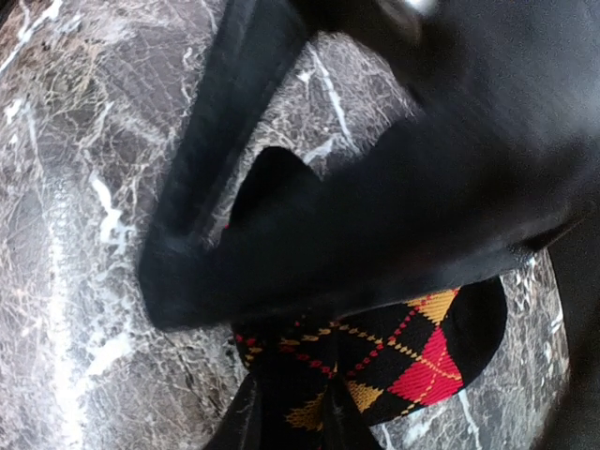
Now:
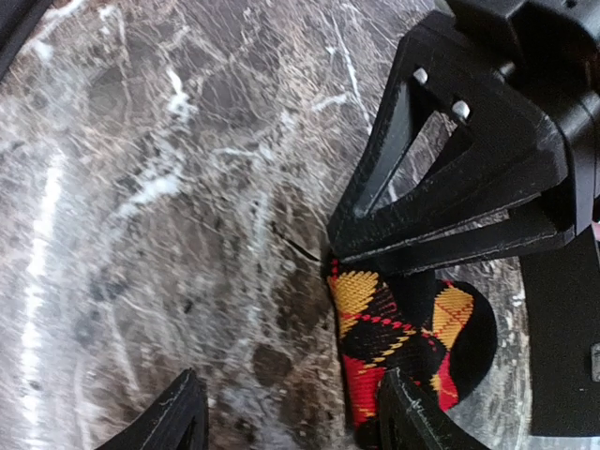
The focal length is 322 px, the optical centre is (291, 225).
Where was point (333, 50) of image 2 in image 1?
[307, 76]
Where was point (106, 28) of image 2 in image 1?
[16, 137]
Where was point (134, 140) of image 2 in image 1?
[71, 296]
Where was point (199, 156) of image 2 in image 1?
hidden
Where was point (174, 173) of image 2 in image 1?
[125, 330]
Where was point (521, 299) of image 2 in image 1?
[559, 321]
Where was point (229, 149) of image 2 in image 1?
hidden
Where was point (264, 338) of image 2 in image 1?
out of view
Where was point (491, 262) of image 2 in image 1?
[527, 296]
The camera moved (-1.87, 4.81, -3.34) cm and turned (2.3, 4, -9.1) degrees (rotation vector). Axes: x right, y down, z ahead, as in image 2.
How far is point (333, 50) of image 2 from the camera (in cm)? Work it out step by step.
Match in image 1: (307, 76)
Lens distortion: too large to triangulate
Depth by eye ≈ 19.5 cm
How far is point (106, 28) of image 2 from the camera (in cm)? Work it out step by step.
Match in image 1: (16, 137)
Lens distortion: too large to triangulate
Depth by eye ≈ 12.1 cm
